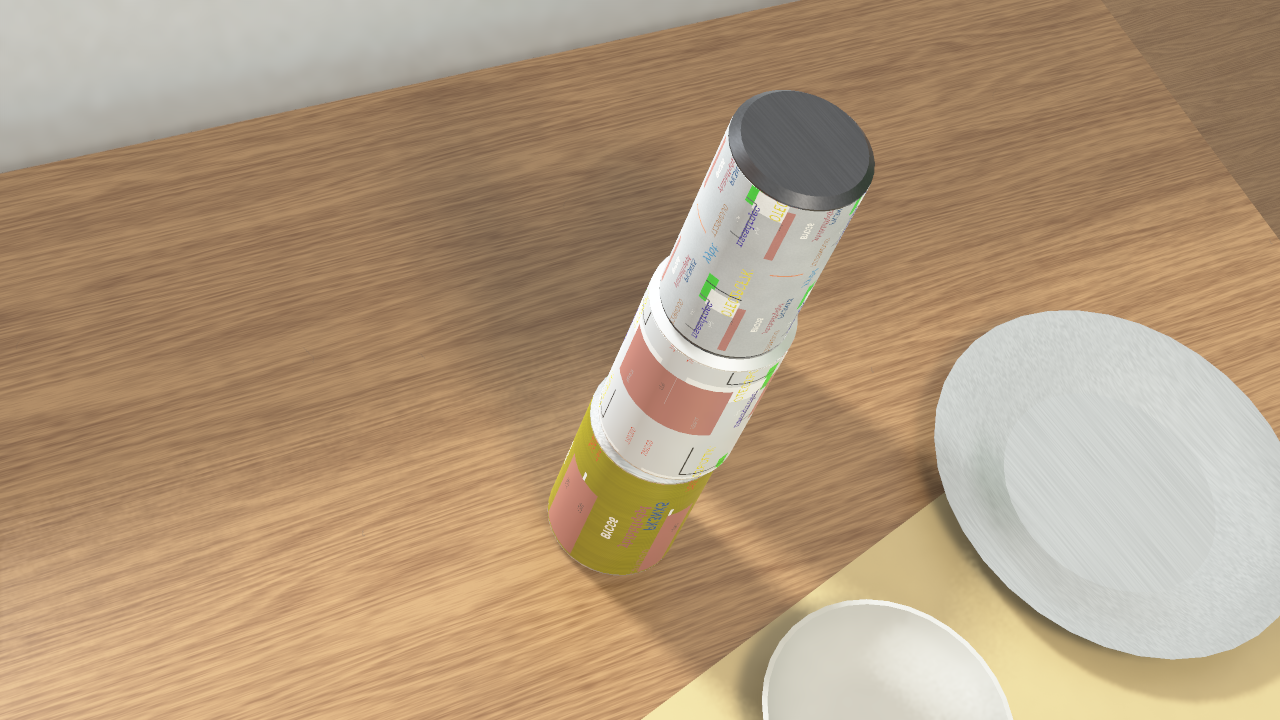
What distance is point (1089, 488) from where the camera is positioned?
4.077 feet

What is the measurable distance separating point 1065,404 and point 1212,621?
16.3cm

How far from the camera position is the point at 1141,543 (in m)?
1.230

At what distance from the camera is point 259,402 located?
44.65 inches

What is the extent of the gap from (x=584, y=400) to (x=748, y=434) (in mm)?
100

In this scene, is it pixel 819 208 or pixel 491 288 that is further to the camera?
pixel 491 288

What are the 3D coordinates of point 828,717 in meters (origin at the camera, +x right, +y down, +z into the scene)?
(0.102, 0.194, 1.109)

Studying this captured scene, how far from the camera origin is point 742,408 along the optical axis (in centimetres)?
99.4

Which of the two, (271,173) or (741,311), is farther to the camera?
(271,173)

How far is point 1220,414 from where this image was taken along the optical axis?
1289 millimetres

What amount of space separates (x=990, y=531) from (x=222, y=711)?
45.3cm

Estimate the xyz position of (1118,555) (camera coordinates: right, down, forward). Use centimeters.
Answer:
(28.6, 11.7, 122.0)

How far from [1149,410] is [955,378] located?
13.9 cm

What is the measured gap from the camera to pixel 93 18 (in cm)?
116.4

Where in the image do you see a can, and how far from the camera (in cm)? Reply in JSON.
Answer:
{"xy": [765, 222], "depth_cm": 87.1}

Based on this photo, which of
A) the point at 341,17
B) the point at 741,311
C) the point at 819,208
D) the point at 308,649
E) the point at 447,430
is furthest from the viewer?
the point at 341,17

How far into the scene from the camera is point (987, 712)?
1117 millimetres

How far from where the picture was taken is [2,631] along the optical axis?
3.356 ft
